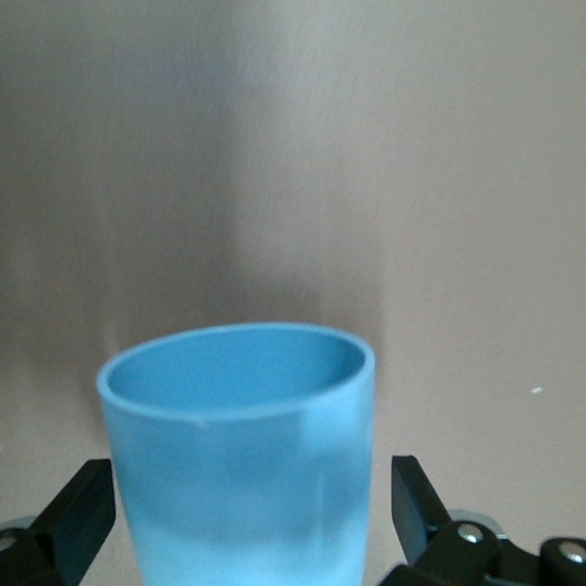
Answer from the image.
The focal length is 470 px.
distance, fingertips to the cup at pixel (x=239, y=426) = 56 millimeters
